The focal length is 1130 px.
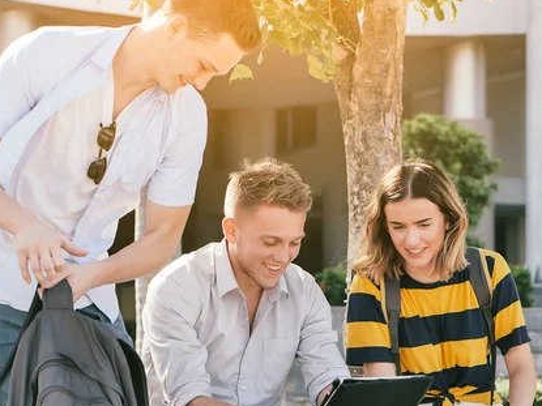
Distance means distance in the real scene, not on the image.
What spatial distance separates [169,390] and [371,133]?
7.34ft

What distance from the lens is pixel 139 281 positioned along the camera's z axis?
6.78 meters

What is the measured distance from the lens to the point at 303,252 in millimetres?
30810

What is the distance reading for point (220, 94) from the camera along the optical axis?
27439 mm

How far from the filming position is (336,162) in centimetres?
2841

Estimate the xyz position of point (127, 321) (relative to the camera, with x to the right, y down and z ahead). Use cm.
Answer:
(-298, 246, 2340)

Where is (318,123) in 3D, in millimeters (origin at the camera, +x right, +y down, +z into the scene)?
(1212, -2051, 29094)

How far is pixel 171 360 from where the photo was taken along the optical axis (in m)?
3.44

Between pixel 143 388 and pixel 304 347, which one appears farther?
pixel 304 347

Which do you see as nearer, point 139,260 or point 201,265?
point 139,260

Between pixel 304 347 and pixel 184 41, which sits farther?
pixel 304 347

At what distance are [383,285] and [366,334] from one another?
0.20m

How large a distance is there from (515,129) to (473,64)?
6186 millimetres

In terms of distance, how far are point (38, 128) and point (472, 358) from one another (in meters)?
1.75

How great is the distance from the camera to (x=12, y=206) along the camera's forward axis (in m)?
2.83

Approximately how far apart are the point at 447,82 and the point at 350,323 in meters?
18.6

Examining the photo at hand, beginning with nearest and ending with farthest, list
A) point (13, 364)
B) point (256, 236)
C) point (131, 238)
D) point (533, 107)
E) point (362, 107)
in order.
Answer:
point (13, 364) → point (256, 236) → point (362, 107) → point (533, 107) → point (131, 238)

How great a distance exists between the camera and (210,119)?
30393mm

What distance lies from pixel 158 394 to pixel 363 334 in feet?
2.41

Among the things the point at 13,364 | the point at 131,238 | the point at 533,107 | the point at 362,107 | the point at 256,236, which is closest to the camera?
the point at 13,364

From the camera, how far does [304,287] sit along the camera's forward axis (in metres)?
3.74

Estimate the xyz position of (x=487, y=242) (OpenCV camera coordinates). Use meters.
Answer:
(4.19, 0.76, 21.72)

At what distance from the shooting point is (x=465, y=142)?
1725 centimetres
